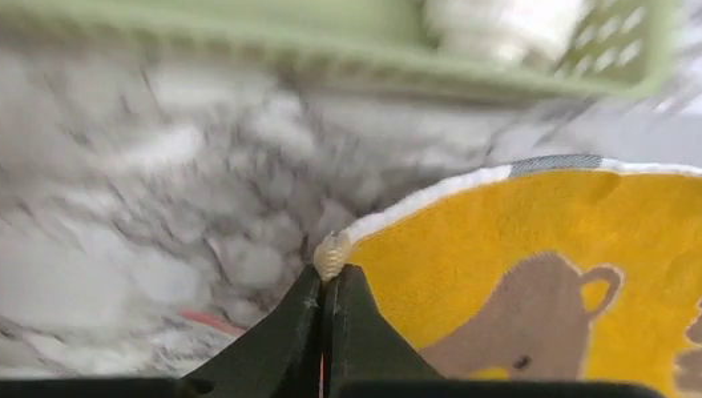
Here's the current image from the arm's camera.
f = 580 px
In this picture, how far from the camera is the surface at <29, 197>? Reply in plain English. -> From where the picture was taken, the surface at <29, 197> is about 265 mm away.
Report the depth value at the surface at <331, 179>. Reply in plain English. -> The z-distance from the camera to the surface at <331, 179> is 295 mm.
Looking at this photo, what's the depth of the surface at <92, 47>? Reply in plain English. -> The distance between the lens and the surface at <92, 47> is 269 mm.
From where this photo was taken, how far away is the surface at <108, 117>? Reply in plain English. -> The surface at <108, 117> appears at a camera distance of 272 mm.
Camera-to-surface at <100, 36> range? Reply in plain English. -> In this image, the depth of the surface at <100, 36> is roughly 270 mm.
What is the distance between the camera and the surface at <89, 226>? Reply in plain English. -> Seen from the camera, the surface at <89, 226> lies at a depth of 271 mm.
How much distance separates the camera from the surface at <45, 169>? Reply in plain English. -> From where the picture was taken, the surface at <45, 169> is about 267 mm away.
